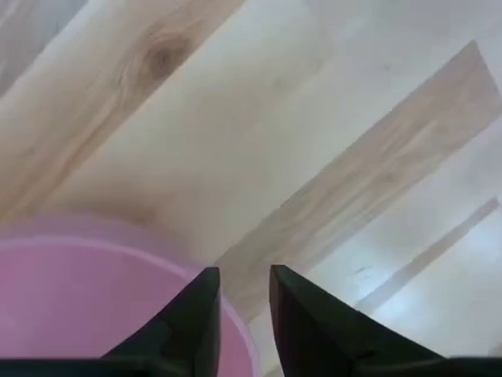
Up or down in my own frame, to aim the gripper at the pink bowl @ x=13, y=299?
down
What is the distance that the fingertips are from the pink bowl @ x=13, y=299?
roughly 13.9 centimeters
